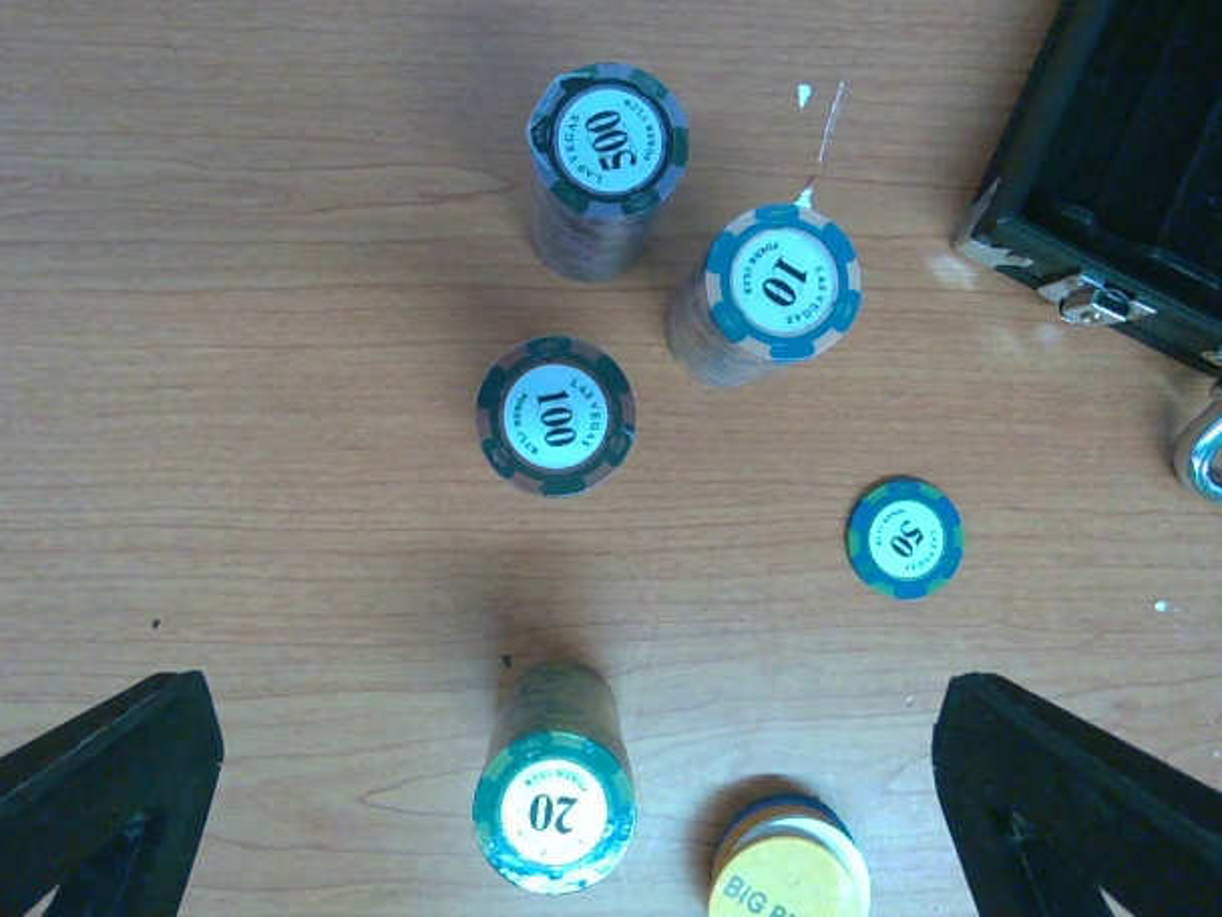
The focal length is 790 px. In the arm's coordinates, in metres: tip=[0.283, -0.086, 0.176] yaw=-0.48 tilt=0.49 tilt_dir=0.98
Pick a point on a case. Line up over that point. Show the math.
Case: at (1122, 135)
Spot straight below the gripper: (547, 569)
Error right in the picture ~ 0.178 m
Error up in the picture ~ 0.135 m
Picture right, in the arm's axes = (cos(yaw), sin(yaw)) = (cos(-0.48), sin(-0.48)) = (0.887, -0.462)
Picture up, in the arm's axes = (-sin(yaw), cos(yaw)) = (0.462, 0.887)
Move = error right * picture right + error up * picture up = 0.178 * (0.887, -0.462) + 0.135 * (0.462, 0.887) = (0.220, 0.038) m
New position = tip + move = (0.283, -0.086) + (0.220, 0.038) = (0.503, -0.048) m
Length of the move = sqrt(0.220**2 + 0.038**2) = 0.223 m
Lined up already (within 0.02 m)? 0.223 >= 0.02, so no
